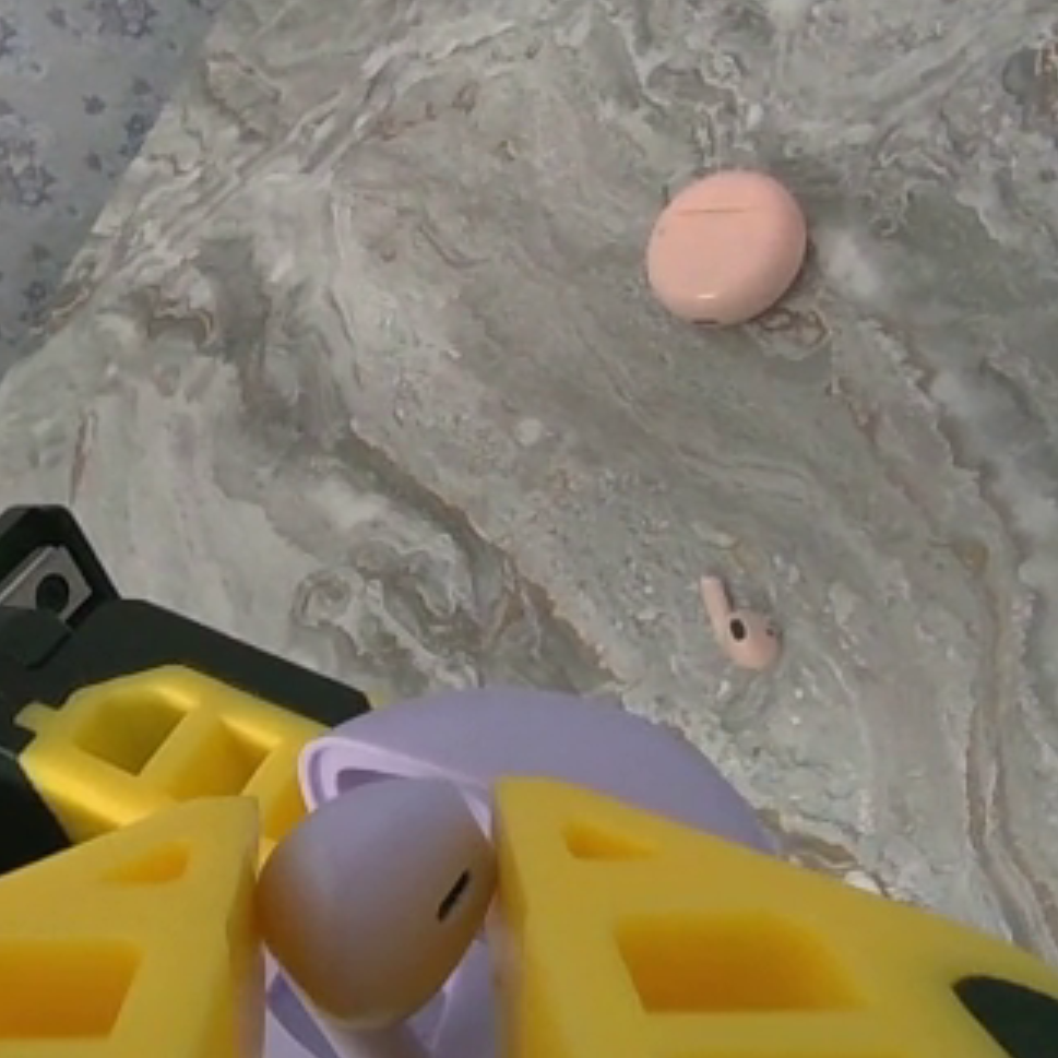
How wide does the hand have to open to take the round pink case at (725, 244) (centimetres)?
4.8 cm

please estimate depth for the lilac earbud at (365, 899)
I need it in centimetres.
8.2 cm

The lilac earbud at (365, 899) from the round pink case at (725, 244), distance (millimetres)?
326 mm

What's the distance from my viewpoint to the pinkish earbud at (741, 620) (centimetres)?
33.3 cm

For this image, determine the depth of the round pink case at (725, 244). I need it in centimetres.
38.2 cm

